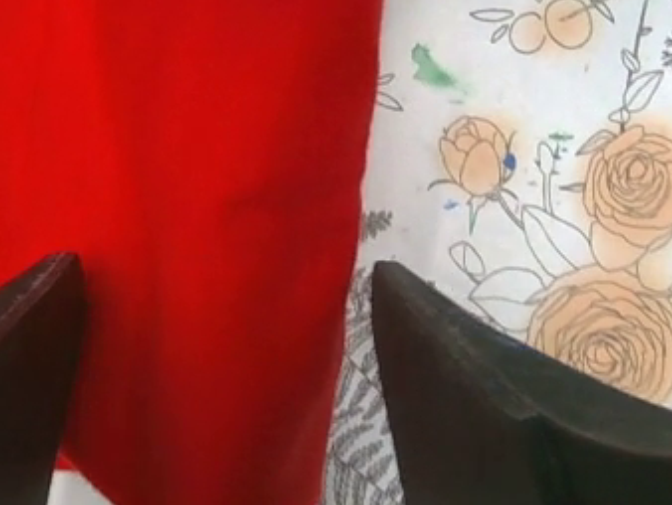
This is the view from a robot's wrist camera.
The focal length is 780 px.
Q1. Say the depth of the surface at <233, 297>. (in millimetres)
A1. 144

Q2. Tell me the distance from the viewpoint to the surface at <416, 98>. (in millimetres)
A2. 190

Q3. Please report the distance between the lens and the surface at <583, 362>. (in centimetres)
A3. 20.0

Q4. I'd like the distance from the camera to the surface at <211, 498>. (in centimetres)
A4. 15.2

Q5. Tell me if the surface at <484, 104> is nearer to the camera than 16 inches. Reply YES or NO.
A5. YES

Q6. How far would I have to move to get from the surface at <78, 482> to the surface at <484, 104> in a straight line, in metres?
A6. 0.136

